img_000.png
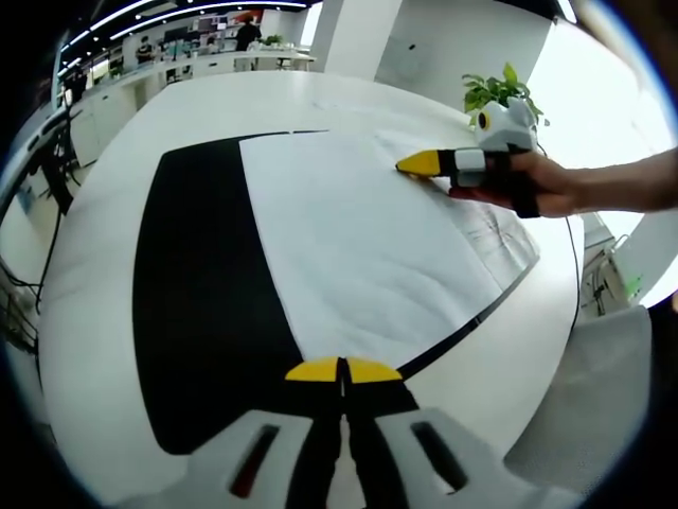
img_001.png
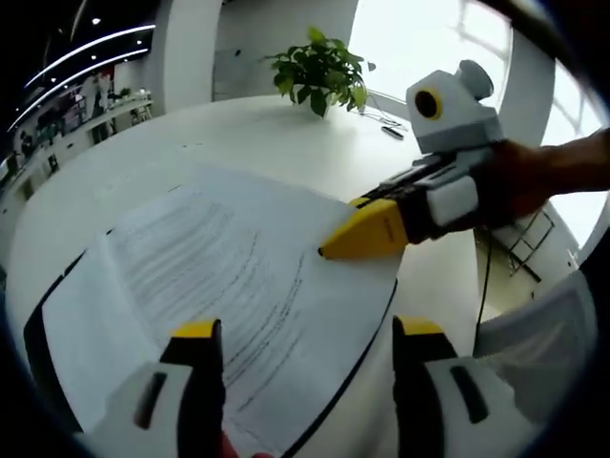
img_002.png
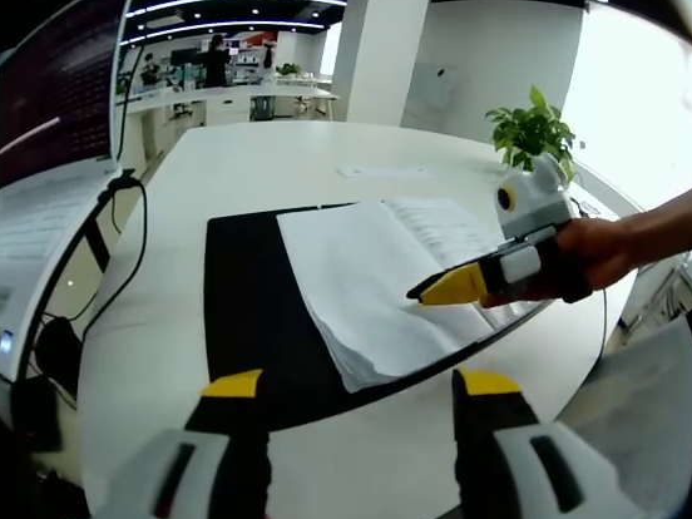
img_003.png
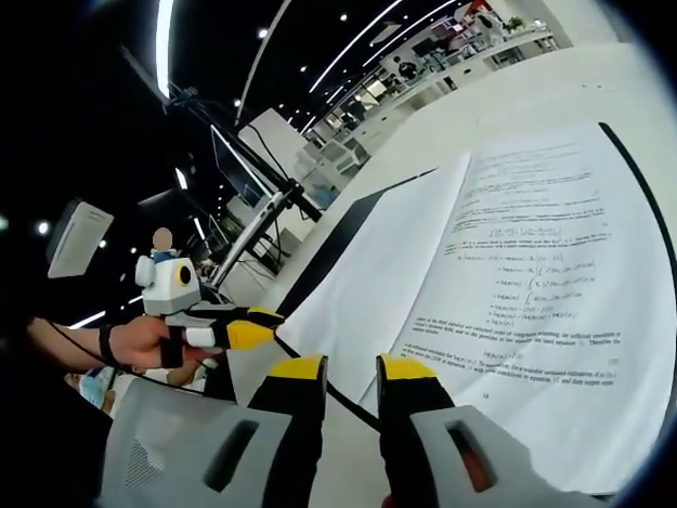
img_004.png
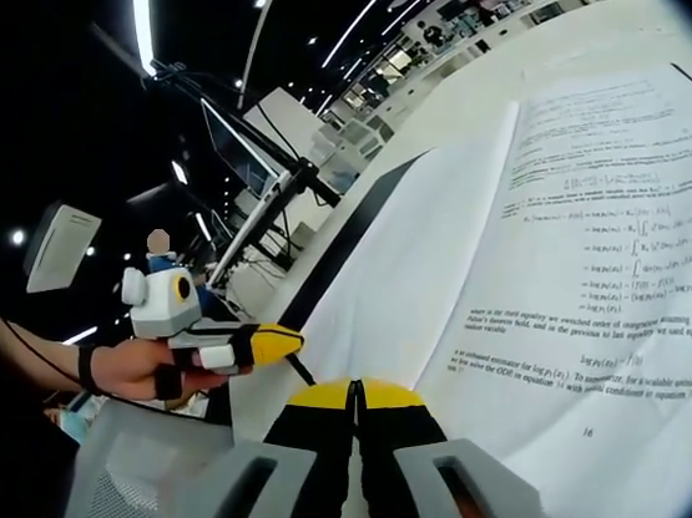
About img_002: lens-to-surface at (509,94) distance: 195.1 centimeters
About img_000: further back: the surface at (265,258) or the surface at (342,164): the surface at (342,164)
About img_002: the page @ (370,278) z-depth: 31.7 centimeters
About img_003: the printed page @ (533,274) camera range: 9.7 centimeters
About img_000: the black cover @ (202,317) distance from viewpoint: 11.6 centimeters
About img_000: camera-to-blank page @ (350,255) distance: 16.8 centimeters
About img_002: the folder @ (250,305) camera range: 26.8 centimeters
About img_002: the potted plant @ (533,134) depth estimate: 67.8 centimeters
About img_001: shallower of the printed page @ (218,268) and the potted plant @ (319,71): the printed page
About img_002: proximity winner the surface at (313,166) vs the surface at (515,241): the surface at (515,241)
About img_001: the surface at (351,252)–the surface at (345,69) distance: 70.2 centimeters
